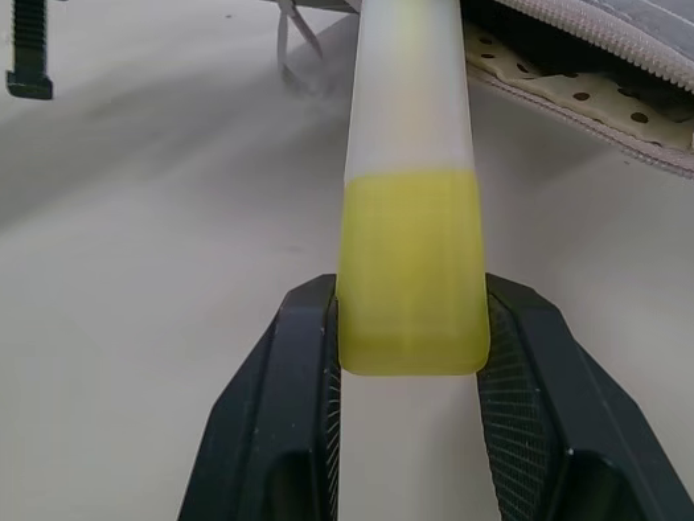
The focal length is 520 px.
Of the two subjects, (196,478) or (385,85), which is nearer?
(196,478)

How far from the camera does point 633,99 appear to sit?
0.350ft

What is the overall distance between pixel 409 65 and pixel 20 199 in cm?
16.2

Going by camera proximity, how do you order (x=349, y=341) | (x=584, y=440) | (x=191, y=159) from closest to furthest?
(x=584, y=440) < (x=349, y=341) < (x=191, y=159)

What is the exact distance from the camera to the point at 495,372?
7.7 cm

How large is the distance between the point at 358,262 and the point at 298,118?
0.134 m

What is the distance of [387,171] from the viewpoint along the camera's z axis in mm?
92

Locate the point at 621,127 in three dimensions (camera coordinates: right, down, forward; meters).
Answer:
(0.056, -0.027, 0.105)

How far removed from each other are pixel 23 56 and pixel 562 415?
0.634 feet

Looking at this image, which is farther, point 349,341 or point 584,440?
point 349,341

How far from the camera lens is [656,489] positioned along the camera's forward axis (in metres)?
0.055

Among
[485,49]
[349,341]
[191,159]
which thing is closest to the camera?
[349,341]

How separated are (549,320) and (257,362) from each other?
0.040 meters

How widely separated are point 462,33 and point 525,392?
0.094 metres

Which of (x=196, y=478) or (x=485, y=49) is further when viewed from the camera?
(x=485, y=49)

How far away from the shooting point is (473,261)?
8.4 centimetres

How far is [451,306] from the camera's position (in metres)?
0.080

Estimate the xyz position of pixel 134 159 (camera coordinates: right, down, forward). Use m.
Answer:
(-0.082, -0.039, 0.202)

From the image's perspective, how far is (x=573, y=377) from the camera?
0.064m

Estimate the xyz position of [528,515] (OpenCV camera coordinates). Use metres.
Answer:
(0.023, 0.032, 0.065)

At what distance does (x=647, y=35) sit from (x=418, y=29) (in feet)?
0.145

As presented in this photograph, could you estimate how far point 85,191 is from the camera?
195 millimetres

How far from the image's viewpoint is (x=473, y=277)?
0.082m
